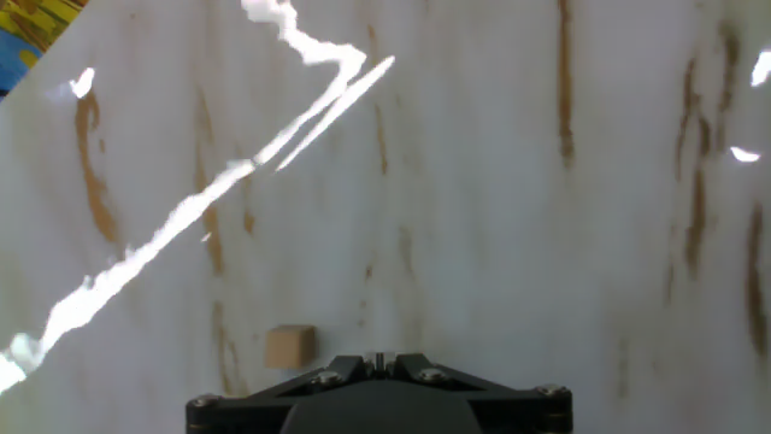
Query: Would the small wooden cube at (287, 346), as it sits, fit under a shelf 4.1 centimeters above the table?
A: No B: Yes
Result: B: Yes
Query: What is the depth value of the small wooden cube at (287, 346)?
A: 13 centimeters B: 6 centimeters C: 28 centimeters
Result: C: 28 centimeters
